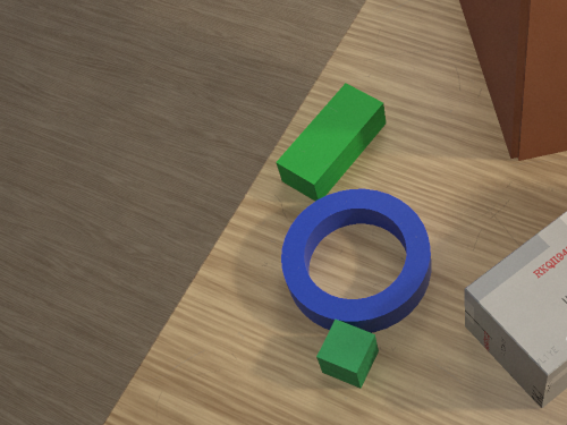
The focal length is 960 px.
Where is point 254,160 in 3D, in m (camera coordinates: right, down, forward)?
(-0.046, -0.084, 1.558)

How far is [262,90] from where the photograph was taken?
64.12 inches

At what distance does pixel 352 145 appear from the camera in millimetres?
758

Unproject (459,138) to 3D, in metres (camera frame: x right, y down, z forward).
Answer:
(0.142, -0.059, 0.771)

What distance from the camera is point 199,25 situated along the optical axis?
172.7cm

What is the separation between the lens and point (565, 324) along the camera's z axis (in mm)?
609

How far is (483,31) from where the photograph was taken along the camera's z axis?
29.69 inches

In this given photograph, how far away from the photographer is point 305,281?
2.302ft

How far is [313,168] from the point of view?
74.6cm

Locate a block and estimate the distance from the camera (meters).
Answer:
(331,142), 0.755 meters

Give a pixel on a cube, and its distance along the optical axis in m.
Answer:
[347,354], 0.660 m

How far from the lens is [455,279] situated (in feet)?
2.324
